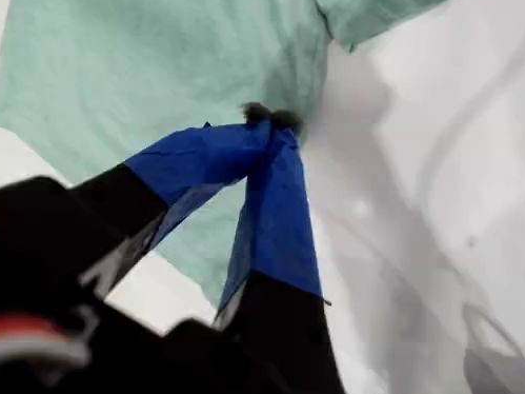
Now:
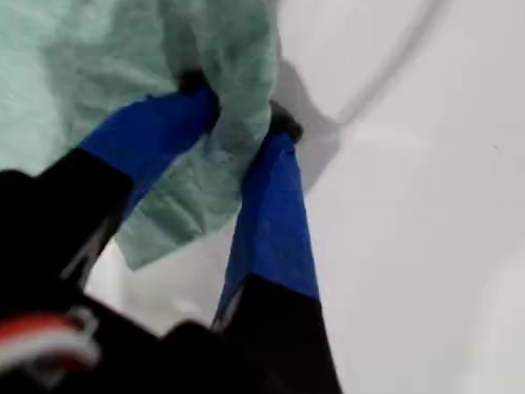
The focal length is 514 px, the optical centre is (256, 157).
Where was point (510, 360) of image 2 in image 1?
out of view
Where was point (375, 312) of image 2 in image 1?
out of view
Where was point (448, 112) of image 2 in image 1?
out of view
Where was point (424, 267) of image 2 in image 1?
out of view
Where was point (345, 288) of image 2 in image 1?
out of view
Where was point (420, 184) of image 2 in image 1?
out of view
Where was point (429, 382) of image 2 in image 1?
out of view
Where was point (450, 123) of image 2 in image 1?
out of view
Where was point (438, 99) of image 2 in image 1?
out of view
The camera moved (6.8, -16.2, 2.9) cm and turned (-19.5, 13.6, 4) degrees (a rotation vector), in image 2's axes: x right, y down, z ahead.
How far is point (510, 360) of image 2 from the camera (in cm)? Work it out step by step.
Match in image 1: out of view, so can't triangulate
Depth by eye ≈ 23.5 cm
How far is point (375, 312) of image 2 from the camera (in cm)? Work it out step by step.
Match in image 1: out of view, so can't triangulate
Depth by eye ≈ 23.9 cm
